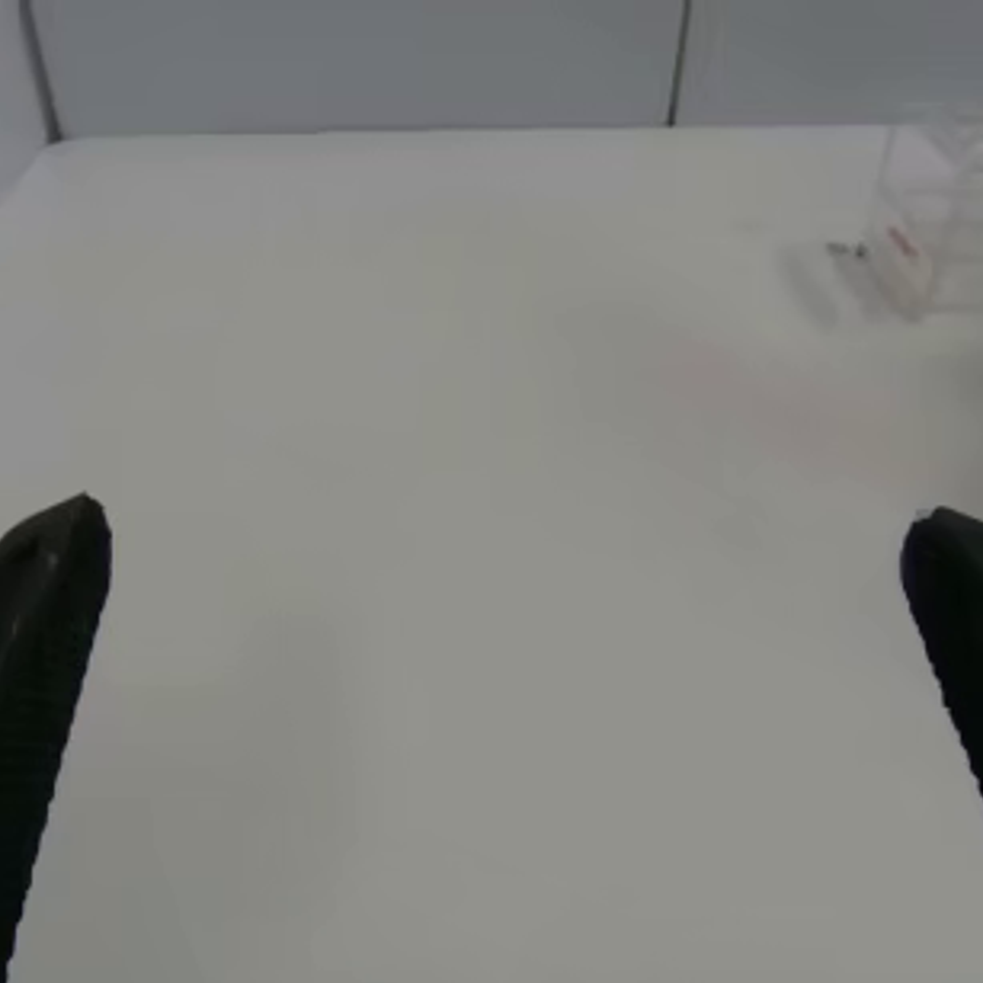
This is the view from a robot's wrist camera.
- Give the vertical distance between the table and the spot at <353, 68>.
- approximately 1.3 in
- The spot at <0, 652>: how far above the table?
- approximately 6.8 in
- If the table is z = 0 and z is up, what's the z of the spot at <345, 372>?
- approximately 0.0 in
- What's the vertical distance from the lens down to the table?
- approximately 9.3 in
